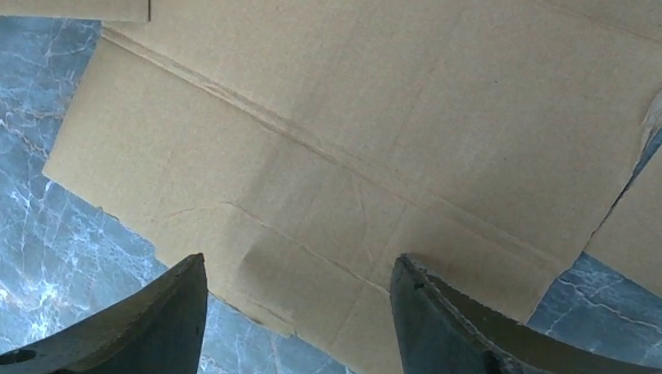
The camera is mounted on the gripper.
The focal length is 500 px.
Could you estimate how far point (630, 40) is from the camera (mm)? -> 132 millimetres.
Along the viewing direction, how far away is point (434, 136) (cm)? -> 14.9 centimetres.
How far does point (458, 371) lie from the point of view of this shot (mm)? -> 87 millimetres.
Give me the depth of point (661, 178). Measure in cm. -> 13.2 centimetres.
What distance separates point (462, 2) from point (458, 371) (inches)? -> 4.1 inches.
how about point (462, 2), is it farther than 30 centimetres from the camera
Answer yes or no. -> No.
